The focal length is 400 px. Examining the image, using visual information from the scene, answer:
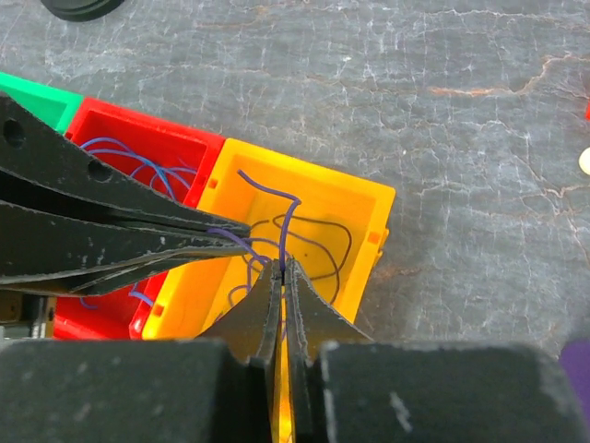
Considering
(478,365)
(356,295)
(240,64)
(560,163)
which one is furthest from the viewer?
(240,64)

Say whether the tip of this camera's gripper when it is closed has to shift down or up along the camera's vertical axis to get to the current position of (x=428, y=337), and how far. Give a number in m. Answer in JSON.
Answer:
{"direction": "down", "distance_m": 0.069}

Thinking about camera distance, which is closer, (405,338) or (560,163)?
(405,338)

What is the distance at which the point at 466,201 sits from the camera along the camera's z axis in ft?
1.06

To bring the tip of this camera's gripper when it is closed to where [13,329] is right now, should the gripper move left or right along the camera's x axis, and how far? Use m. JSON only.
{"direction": "left", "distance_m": 0.111}

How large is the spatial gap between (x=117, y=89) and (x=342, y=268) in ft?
0.94

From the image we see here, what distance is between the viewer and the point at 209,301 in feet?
1.01

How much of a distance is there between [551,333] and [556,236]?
7.3 centimetres

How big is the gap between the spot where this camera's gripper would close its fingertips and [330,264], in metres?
0.17

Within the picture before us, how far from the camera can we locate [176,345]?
3.4 centimetres

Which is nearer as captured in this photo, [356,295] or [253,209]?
[356,295]

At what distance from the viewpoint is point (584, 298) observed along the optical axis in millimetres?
295

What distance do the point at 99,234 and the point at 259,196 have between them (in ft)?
0.68

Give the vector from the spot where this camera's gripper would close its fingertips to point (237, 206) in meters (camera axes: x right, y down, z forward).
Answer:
(-0.039, -0.029, 0.147)

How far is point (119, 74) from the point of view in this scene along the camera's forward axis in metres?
0.40

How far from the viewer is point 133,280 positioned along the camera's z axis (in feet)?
0.60

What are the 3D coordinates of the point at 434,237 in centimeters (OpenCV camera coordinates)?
(11.1, 1.3, 31.9)

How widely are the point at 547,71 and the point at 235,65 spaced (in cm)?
28.0

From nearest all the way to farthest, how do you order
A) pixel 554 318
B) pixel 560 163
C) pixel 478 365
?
pixel 478 365
pixel 554 318
pixel 560 163

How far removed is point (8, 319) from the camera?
0.13m

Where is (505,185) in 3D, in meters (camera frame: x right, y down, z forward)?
(0.170, -0.029, 0.324)

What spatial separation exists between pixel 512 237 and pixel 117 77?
39.4 centimetres

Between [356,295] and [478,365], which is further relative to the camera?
[356,295]

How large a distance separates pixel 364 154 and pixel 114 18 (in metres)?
0.31

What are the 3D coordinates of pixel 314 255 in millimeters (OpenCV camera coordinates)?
(16, 27, 322)

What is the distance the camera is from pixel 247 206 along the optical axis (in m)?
0.32

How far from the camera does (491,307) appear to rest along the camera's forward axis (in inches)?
11.83
